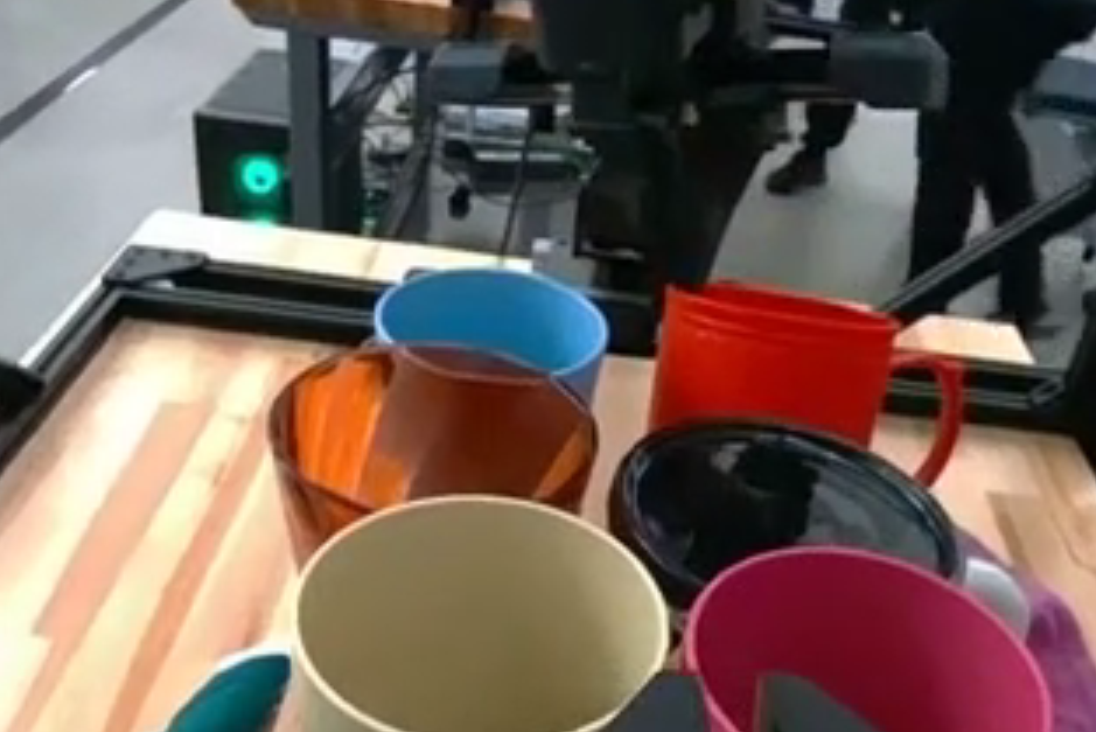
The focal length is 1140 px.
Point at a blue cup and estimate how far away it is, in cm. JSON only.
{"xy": [512, 313], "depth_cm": 40.2}
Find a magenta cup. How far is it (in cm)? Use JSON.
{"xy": [831, 614], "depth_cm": 26.1}
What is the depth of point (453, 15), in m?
1.648
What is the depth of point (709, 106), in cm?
40.9
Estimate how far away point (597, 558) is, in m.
0.252
